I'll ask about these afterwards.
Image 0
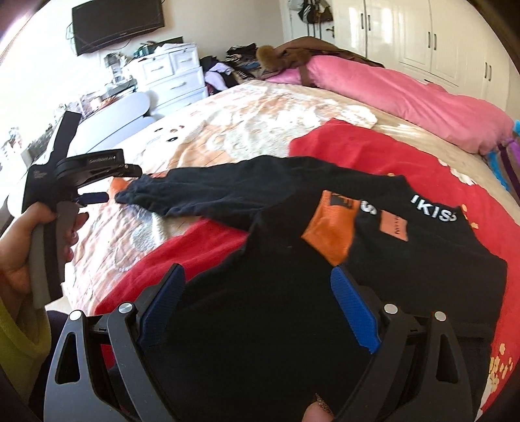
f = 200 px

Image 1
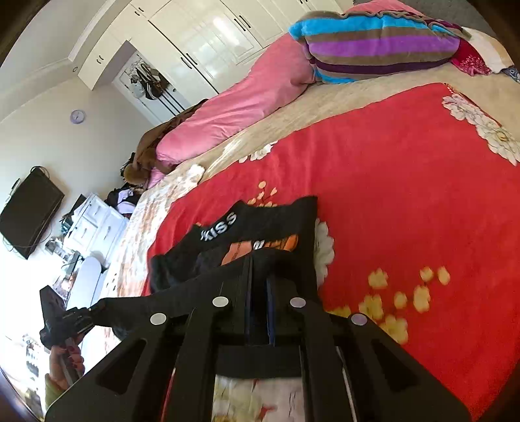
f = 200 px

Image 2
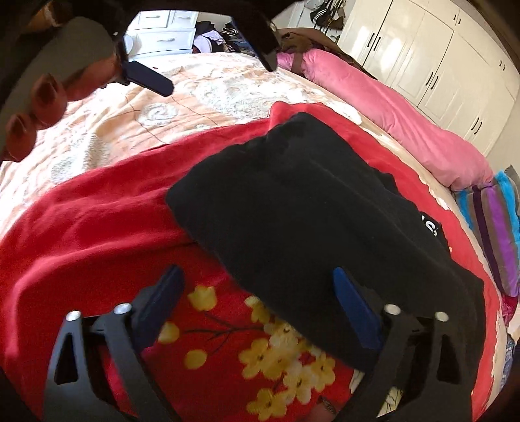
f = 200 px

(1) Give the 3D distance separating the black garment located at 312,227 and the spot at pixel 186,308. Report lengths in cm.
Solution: 9.1
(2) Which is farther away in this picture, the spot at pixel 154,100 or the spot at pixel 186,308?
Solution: spot at pixel 154,100
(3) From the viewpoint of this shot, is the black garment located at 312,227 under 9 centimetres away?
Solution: No
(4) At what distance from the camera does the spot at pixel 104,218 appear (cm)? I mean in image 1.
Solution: 142.1
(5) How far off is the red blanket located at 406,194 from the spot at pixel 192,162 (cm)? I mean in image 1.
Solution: 82.3
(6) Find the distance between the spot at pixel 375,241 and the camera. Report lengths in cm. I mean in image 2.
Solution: 13.5
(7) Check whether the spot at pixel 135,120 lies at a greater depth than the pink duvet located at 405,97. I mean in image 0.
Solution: Yes
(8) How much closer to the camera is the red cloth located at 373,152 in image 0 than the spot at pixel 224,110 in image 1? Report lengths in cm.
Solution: 37.4
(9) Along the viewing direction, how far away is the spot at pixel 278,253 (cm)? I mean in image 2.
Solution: 11.0
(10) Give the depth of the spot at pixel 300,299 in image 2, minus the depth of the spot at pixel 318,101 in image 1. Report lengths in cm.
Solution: -42.9
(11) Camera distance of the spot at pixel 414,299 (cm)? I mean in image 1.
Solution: 13.7
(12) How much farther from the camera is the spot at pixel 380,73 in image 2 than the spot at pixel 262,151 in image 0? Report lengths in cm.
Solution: 117.1
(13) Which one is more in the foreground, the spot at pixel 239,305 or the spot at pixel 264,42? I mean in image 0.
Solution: spot at pixel 239,305
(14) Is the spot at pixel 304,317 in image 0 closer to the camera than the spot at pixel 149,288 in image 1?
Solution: Yes
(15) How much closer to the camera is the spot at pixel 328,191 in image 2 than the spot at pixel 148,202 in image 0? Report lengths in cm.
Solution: 13.0
